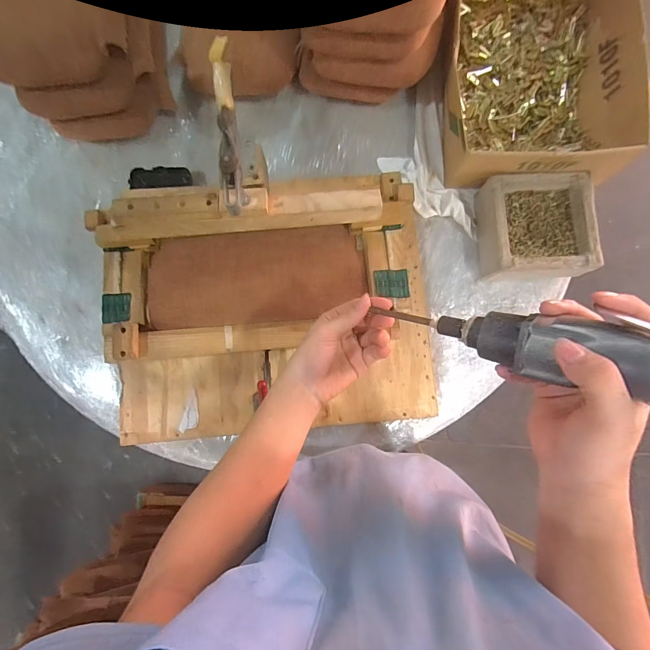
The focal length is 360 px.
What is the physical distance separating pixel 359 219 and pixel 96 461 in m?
1.425

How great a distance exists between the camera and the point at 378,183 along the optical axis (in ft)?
2.035

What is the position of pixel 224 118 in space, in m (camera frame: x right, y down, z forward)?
(-0.129, -0.265, 0.464)

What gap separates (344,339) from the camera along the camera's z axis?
439 mm

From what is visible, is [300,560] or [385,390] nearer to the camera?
[300,560]

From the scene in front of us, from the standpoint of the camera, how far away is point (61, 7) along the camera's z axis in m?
0.503

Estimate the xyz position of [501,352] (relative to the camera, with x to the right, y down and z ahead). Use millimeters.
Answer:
(141, 22, 289)

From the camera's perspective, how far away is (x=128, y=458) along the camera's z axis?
139.3 cm

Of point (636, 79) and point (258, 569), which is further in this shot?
point (636, 79)

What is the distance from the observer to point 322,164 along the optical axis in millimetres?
678

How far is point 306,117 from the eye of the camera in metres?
0.703

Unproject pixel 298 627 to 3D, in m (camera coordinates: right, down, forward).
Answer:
(-0.014, 0.163, 0.195)

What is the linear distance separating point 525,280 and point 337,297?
13.86 inches

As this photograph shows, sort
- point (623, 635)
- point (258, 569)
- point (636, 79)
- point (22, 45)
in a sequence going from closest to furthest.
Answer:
point (258, 569), point (623, 635), point (22, 45), point (636, 79)

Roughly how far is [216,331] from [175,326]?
0.068 m

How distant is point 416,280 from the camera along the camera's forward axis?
646 mm

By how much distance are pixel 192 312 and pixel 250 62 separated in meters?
0.441

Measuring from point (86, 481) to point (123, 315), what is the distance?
3.875ft

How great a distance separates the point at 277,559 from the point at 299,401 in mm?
175

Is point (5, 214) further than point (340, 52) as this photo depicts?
Yes

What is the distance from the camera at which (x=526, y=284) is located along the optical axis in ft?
2.158

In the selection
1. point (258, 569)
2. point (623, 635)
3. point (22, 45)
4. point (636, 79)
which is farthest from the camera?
point (636, 79)

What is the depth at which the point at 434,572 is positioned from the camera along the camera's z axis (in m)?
0.244
